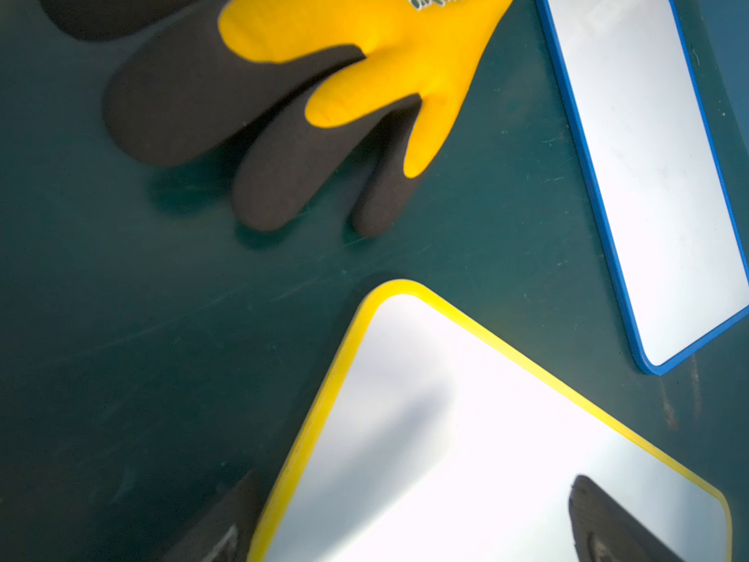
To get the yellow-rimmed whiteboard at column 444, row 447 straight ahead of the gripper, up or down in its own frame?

Down.

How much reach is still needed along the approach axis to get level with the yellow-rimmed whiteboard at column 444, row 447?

About 1.0 in.

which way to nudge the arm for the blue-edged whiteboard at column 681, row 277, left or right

Right.

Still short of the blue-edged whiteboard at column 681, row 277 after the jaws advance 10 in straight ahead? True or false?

False.

